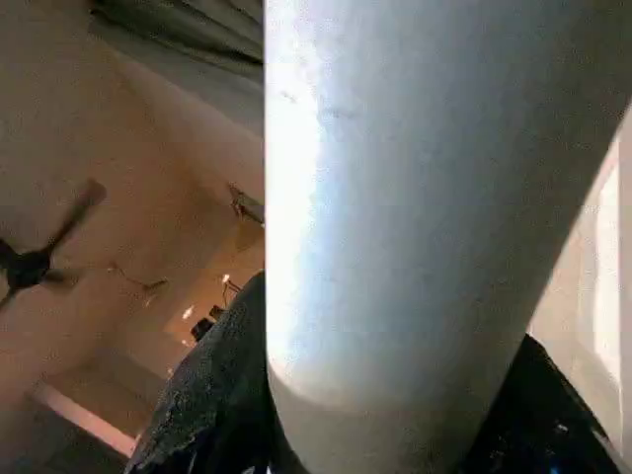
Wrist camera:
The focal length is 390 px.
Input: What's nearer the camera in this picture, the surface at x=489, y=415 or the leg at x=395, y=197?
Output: the leg at x=395, y=197
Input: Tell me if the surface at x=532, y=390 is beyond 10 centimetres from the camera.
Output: nope
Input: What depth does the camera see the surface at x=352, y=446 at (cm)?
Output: ~6.4 centimetres
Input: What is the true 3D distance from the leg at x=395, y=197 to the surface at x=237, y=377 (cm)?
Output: ~3.9 centimetres
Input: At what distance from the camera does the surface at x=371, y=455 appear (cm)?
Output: ~6.4 centimetres
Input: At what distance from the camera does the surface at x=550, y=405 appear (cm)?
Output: ~6.0 centimetres
